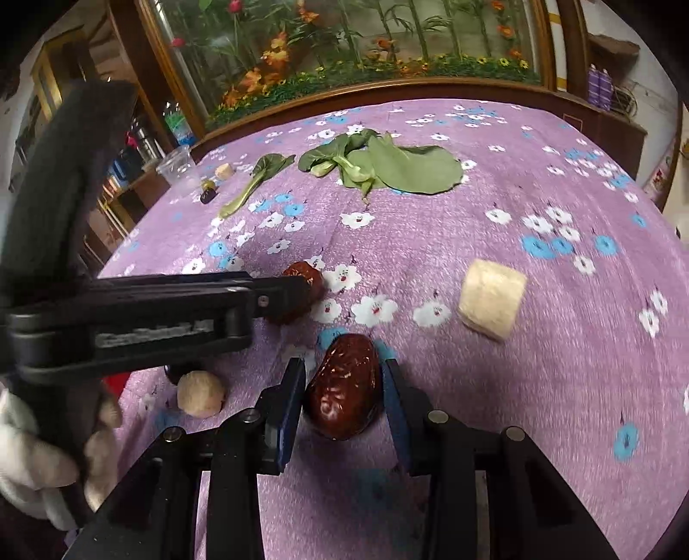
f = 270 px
Straight-line distance, the spot at (437, 300) to the purple floral cloth at pixel (495, 387): 6.1 centimeters.
The spot at (309, 268) has a depth from the camera of 15.9 centimeters.
The camera's distance to the spot at (306, 255) comes out to 19.9 centimeters.
The camera's distance to the purple floral cloth at pixel (495, 387) comes out to 10.8 centimeters.
Between the spot at (328, 395) and the spot at (488, 423), the distance is 7.6 centimeters.
From the viewpoint of this photo, the spot at (328, 395) is 10.0 centimeters away.
The depth of the spot at (228, 337) is 7.5 centimeters.
For the spot at (488, 423) versus the spot at (437, 300), the deeper object is the spot at (437, 300).
